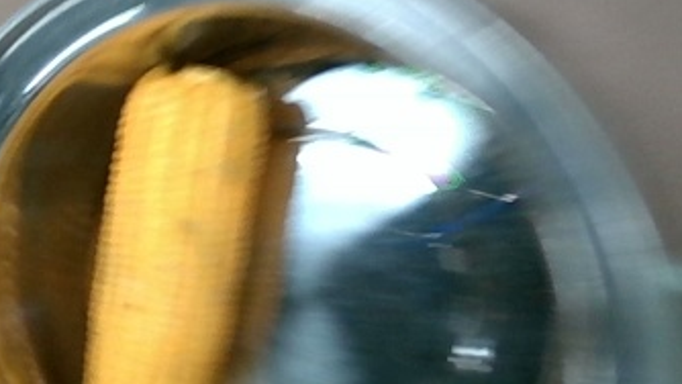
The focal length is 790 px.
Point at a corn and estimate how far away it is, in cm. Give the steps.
Pixel: (192, 123)
Opposite edges: (97, 266), (240, 291)
Span in pixels = sqrt((240 - 97)^2 + (291 - 266)^2) = 145 px
True span: about 5.6 cm
Depth = focal length * true span / span in pixels = 790 * 5.6 / 145 = 30.5 cm
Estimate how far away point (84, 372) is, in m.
0.310
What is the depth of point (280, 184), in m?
0.324
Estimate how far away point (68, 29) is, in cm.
24.7
